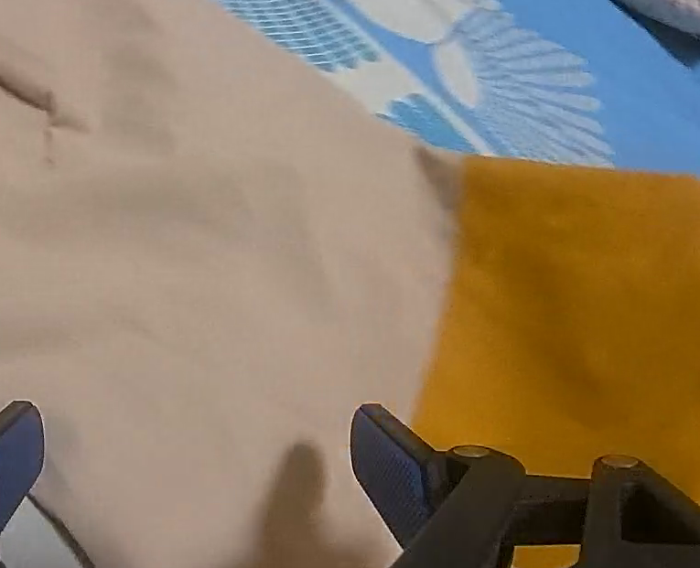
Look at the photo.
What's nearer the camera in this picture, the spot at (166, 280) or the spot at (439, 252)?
spot at (166, 280)
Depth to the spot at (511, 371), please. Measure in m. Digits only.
0.243
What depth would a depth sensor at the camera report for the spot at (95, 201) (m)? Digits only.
0.217
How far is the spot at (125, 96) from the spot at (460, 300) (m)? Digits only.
0.149
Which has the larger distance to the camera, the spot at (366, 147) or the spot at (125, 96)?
spot at (366, 147)
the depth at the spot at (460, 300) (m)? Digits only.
0.262
